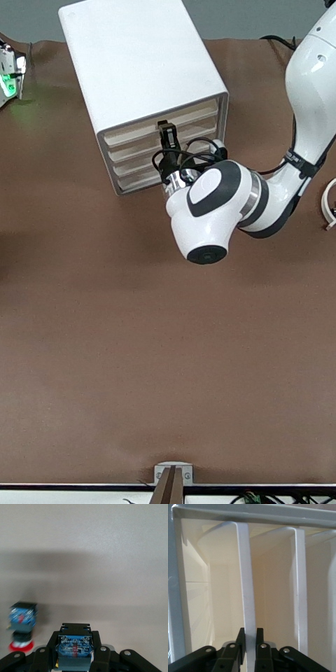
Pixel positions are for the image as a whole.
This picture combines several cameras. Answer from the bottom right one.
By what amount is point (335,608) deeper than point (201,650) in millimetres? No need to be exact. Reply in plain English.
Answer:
The offset in depth of point (335,608) relative to point (201,650) is 74 millimeters.
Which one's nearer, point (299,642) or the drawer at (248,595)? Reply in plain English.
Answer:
Checking point (299,642) against the drawer at (248,595), the one with less depth is the drawer at (248,595).
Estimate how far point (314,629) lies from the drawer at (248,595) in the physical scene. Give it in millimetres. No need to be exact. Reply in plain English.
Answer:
Taking depth into account, the drawer at (248,595) and point (314,629) are 161 millimeters apart.
